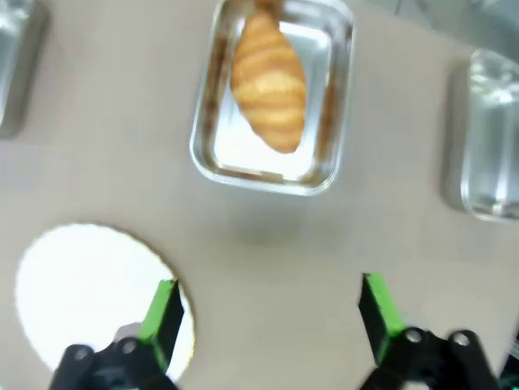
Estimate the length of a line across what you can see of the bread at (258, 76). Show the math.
Physical size ≈ 6.6 cm
Endpoints: (231, 76), (304, 76)
Size in the image = 304 - 231 = 73 px
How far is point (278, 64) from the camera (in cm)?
26.6
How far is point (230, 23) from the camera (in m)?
0.289
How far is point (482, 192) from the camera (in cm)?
32.3
